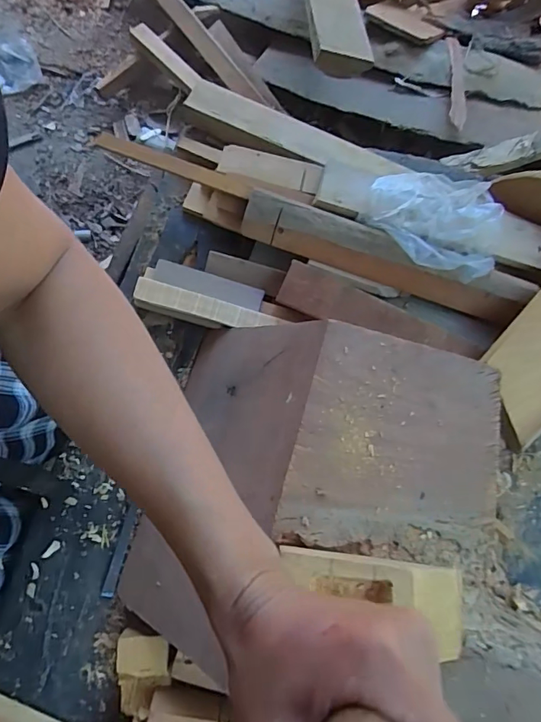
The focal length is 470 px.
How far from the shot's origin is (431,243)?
1.811ft

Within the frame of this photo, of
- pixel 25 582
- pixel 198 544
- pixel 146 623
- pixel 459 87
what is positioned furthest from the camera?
pixel 459 87

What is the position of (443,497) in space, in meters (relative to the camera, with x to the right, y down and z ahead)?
(0.148, 0.116, 0.404)

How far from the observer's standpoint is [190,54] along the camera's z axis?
4.303 ft

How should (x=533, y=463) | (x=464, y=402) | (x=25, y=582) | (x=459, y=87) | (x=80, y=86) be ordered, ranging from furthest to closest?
(x=80, y=86) > (x=459, y=87) > (x=533, y=463) > (x=25, y=582) > (x=464, y=402)

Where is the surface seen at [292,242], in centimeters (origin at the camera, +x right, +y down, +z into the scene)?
(2.6, -14.2, 56.8)

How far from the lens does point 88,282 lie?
0.25 meters

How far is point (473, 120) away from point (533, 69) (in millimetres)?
178

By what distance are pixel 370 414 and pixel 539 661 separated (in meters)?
0.23

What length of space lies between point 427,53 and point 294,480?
1160 millimetres

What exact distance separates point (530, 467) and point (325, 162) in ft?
1.49

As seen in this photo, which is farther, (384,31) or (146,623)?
(384,31)

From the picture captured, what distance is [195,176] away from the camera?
0.58 meters

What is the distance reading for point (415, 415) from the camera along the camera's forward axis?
1.388ft

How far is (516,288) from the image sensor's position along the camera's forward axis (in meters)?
0.56

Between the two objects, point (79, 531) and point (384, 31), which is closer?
point (79, 531)

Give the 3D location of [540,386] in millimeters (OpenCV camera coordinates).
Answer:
(311, 30, 545)

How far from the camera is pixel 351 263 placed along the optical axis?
570 millimetres

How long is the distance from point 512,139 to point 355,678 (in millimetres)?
1171

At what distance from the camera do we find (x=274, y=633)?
18.6 centimetres

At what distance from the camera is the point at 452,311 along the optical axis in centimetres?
58.4

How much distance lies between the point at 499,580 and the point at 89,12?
1720 mm

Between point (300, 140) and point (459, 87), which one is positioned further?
point (459, 87)
